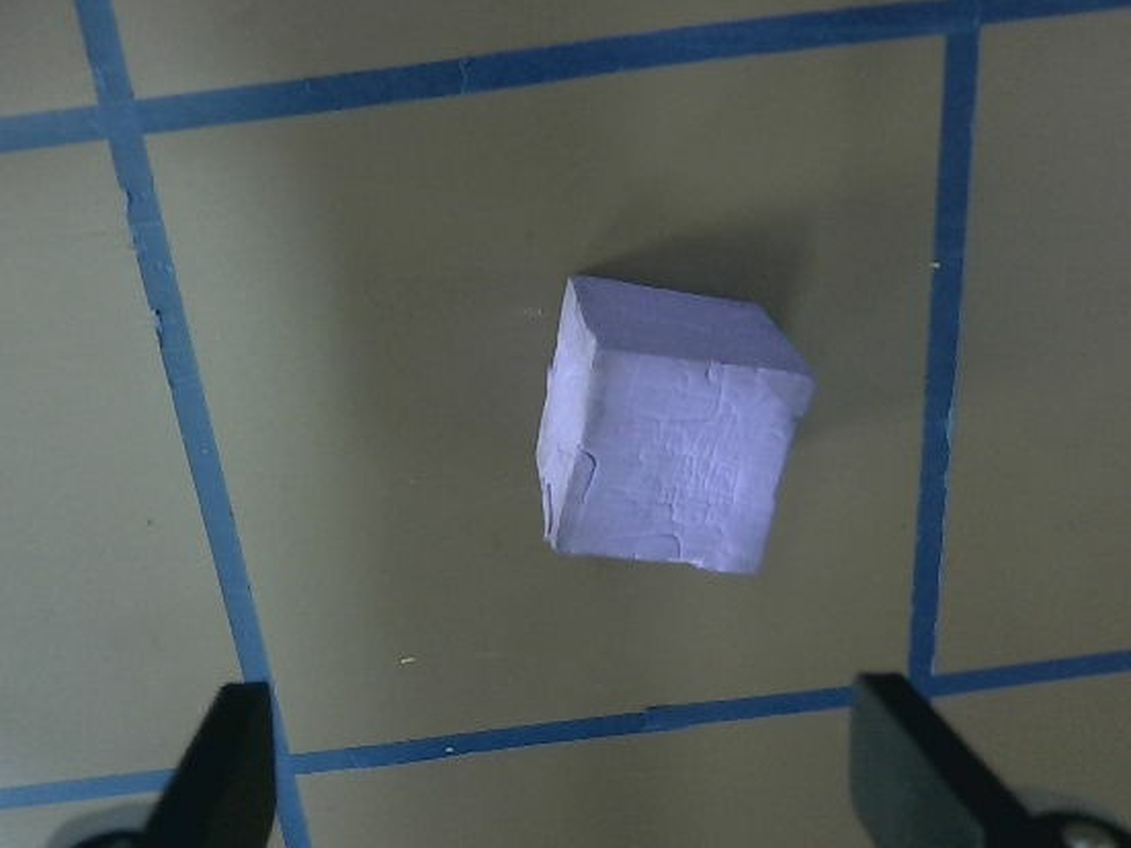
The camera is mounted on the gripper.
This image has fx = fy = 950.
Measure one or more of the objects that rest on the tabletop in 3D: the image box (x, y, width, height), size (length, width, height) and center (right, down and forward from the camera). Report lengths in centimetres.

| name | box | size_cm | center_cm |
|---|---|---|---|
| purple cube | [537, 277, 276, 297] | [6.2, 6.0, 6.1] | [2.5, -0.4, 27.9] |

